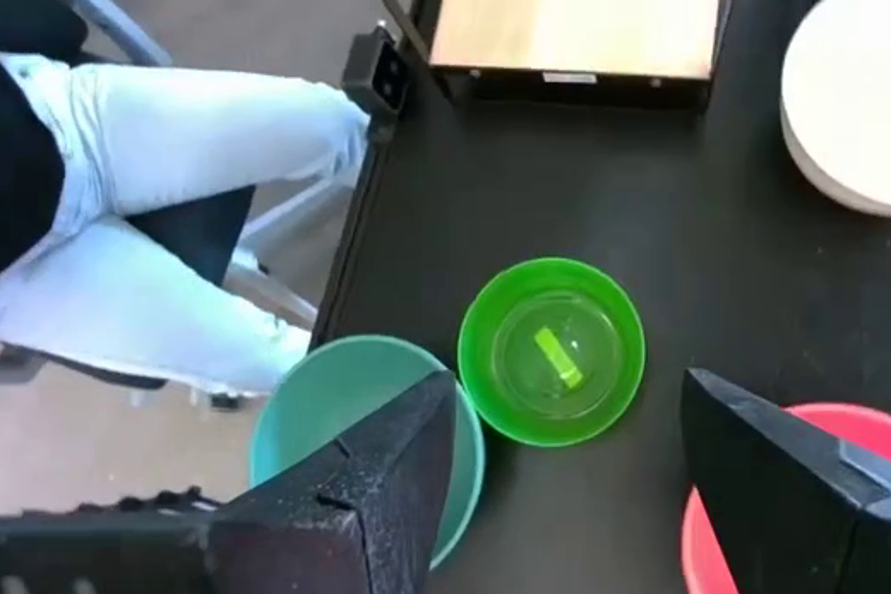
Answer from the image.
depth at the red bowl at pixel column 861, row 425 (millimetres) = 290
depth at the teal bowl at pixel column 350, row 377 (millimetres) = 367
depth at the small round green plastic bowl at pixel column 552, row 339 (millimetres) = 394
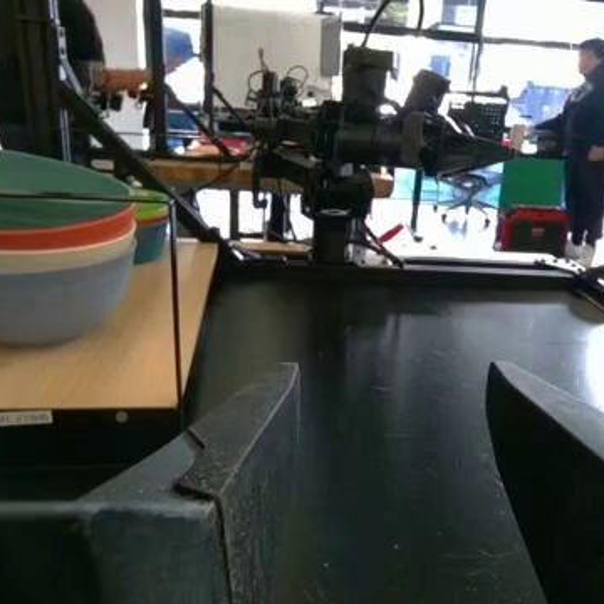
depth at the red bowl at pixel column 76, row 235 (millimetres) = 385
